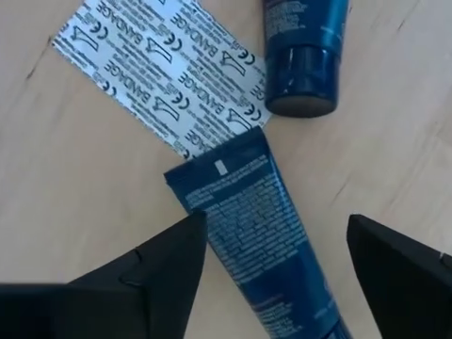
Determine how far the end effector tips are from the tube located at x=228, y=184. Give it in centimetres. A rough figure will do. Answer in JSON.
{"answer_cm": 3}

